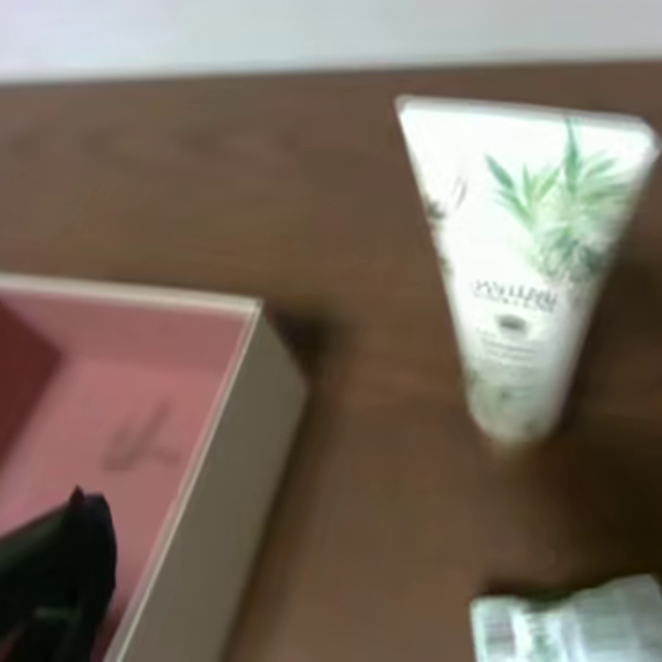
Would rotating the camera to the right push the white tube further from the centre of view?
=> no
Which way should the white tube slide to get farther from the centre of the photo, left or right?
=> right
